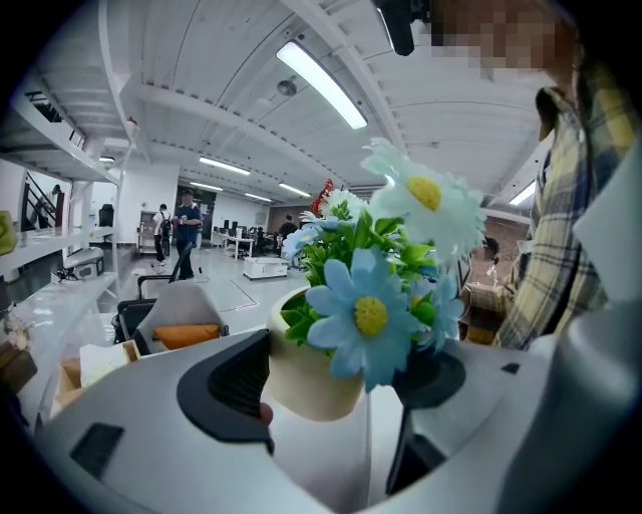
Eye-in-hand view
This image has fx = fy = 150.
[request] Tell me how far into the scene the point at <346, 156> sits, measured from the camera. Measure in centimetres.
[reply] 309.9 cm
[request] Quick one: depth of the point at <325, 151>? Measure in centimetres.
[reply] 309.8 cm
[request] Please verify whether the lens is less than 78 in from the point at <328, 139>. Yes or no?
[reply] No
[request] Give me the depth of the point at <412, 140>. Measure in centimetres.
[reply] 193.9 cm
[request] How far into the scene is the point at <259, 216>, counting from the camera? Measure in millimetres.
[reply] 4609 mm
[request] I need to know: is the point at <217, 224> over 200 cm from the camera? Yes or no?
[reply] Yes
